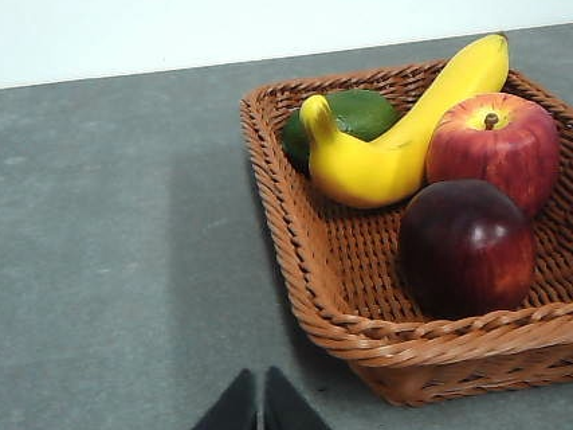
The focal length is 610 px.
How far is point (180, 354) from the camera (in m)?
0.30
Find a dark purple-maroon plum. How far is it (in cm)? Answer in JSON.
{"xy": [466, 249], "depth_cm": 26.2}
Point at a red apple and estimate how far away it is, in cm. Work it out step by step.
Location: (491, 148)
Edge pixels: (438, 127), (559, 170)
Size in the image = √((559 - 438)² + (170 - 127)²) = 128 px
Actual size ≈ 6.7 cm
Distance = focal length × actual size / size in the image = 610 × 6.7 / 128 = 31.9 cm
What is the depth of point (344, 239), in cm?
36.1
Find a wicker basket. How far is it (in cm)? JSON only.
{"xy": [451, 341], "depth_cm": 21.0}
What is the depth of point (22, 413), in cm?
27.7
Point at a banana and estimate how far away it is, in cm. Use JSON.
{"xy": [400, 131], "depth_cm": 37.9}
